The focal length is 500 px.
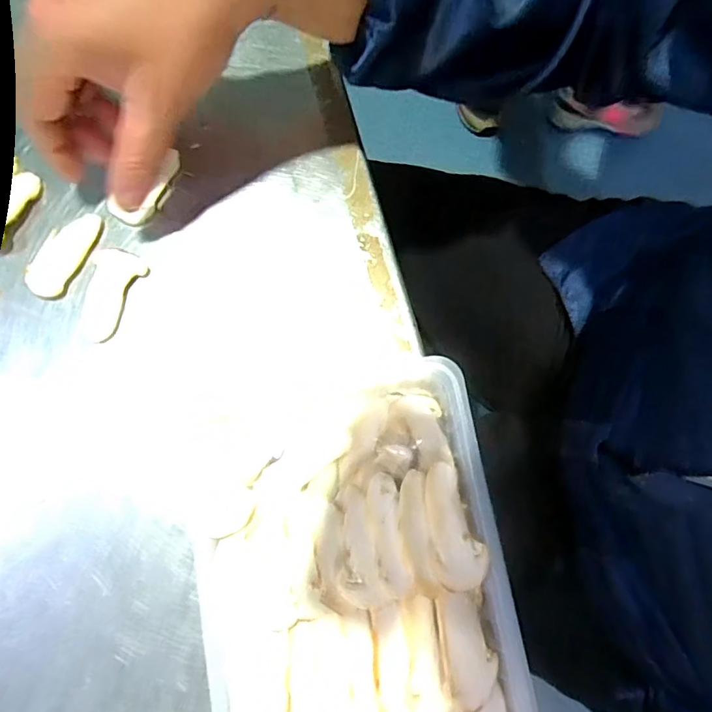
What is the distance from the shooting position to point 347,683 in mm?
222

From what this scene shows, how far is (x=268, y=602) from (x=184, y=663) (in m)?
0.064

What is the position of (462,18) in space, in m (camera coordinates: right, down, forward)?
(0.050, -0.159, 0.236)

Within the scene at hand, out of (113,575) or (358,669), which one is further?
(113,575)

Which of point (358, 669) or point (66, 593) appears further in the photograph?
point (66, 593)

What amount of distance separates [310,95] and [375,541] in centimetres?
27.0

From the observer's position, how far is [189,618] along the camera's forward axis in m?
0.255

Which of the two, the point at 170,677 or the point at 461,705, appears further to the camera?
the point at 170,677

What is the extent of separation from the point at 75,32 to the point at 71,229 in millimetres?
112

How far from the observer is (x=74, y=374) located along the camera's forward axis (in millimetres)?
281

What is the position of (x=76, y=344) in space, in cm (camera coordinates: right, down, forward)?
(-15.8, -0.6, 28.2)

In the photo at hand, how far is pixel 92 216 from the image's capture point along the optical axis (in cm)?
28.9

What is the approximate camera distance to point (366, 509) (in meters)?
0.248

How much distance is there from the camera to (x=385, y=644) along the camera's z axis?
229 millimetres

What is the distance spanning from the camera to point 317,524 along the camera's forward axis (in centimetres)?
24.5

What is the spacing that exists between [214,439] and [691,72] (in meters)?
0.295

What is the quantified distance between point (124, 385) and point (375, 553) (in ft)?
0.545

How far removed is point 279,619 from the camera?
0.749 ft

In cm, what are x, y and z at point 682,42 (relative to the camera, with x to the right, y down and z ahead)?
(14.8, -14.2, 22.6)

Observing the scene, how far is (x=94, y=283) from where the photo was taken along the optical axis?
0.284 metres

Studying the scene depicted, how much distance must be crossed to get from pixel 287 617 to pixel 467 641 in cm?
8.5
